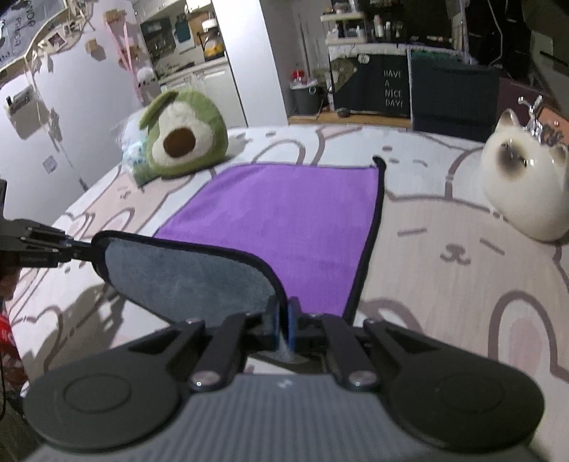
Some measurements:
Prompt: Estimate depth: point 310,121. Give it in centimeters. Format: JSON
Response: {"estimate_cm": 201.0}

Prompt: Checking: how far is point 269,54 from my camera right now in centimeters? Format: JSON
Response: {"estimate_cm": 168.3}

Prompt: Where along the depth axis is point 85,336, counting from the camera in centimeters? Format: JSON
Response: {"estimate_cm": 24.9}

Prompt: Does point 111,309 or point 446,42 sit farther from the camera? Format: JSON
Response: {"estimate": "point 446,42"}

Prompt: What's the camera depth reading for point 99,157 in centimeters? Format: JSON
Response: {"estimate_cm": 87.8}

